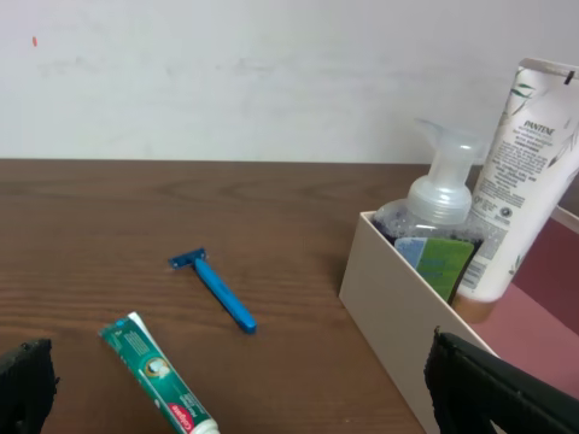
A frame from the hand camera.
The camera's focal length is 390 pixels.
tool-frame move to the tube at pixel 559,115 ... 21.6 centimetres right; 2.1 centimetres up; 18.9 centimetres forward
